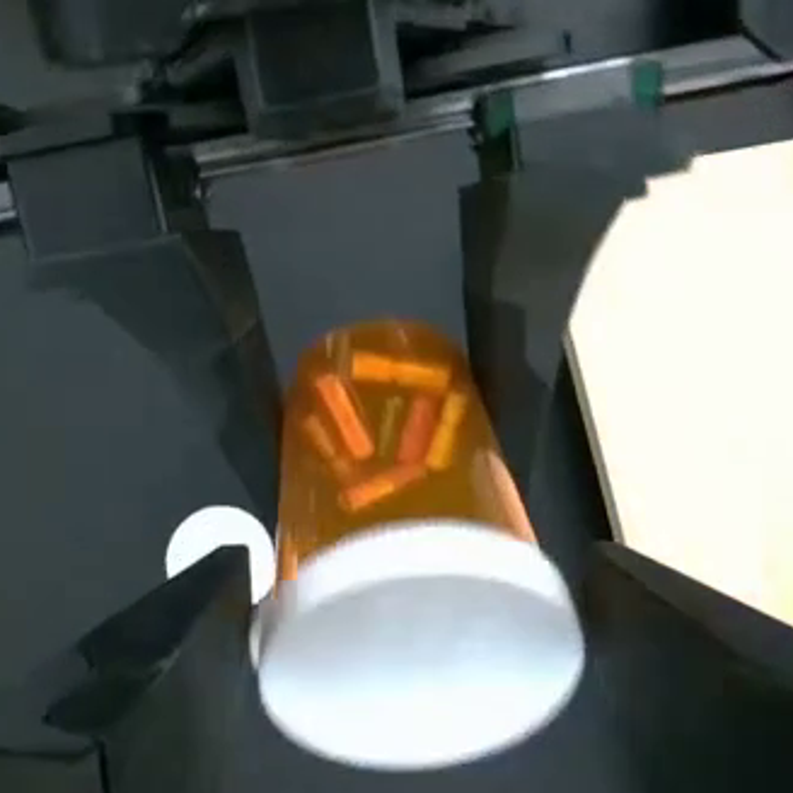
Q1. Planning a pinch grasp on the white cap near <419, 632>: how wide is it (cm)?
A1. 4 cm

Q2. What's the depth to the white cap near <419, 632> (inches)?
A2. 4 in

